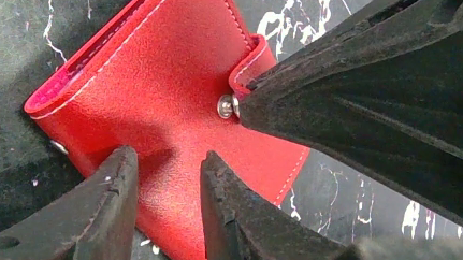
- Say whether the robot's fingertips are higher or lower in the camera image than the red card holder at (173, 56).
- Lower
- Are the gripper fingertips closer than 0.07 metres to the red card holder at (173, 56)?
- Yes
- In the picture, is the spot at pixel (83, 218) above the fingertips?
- No
